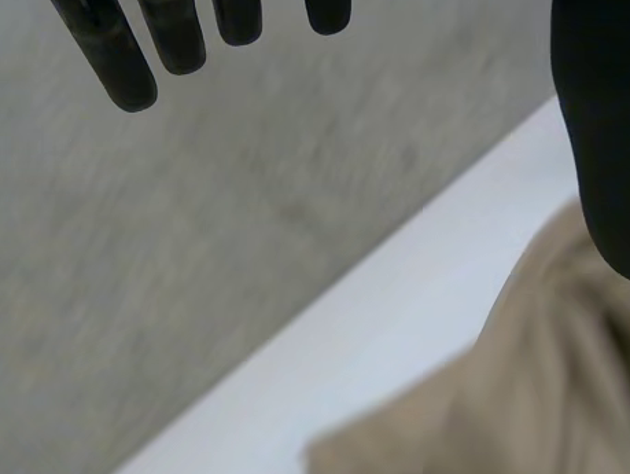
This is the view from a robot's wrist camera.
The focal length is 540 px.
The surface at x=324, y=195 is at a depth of 70.1 cm.
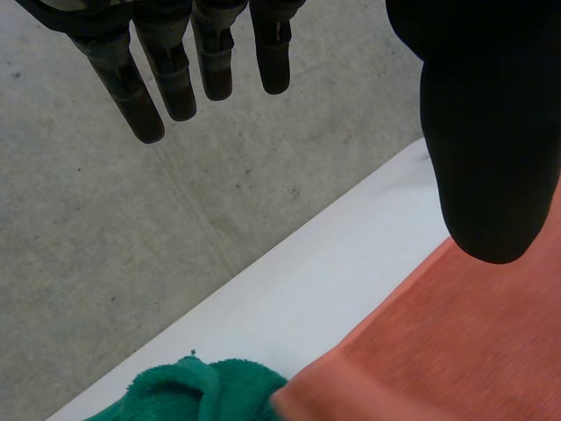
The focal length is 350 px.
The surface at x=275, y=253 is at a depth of 70.2 cm.
